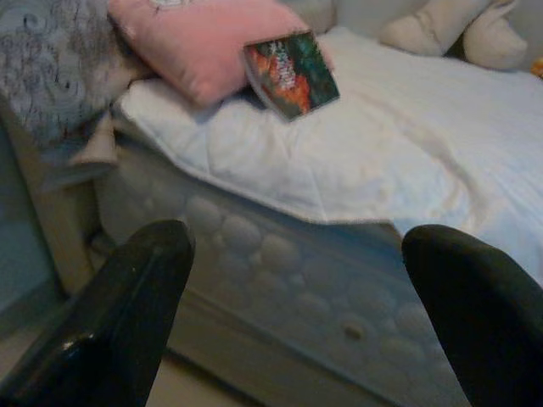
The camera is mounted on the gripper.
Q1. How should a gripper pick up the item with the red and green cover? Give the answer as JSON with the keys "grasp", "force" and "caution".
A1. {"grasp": "pinch it across its thickness at an exposed edge", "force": "gentle but firm", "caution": "avoid bending the cover or dragging the bedding along with it"}

Q2. Pick the farther one: the book near (290, 74) or the surface at (317, 256).
A2. I'd go with the book near (290, 74).

Q3. Roughly how far is the surface at (317, 256) from the surface at (428, 386) in the actual scene in inches?
A3. It's about 9.6 inches.

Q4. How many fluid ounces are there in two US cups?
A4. 16 fluid ounces

Q5. does the surface at (252, 131) sit closer to the lens than the surface at (193, 296) does
A5. Yes.

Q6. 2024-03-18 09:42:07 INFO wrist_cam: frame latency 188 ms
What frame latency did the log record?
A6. 188 ms

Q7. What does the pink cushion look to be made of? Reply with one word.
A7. Fabric

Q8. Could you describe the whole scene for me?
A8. A bed with a quilted mattress and a white cover fills most of the view, with a pink pillow and a dark book with red and green on its front lying near the top. A grey patterned fabric hangs at the left, and something beige and plush sits at the back. Two dark gripper fingers reach in from the lower corners.

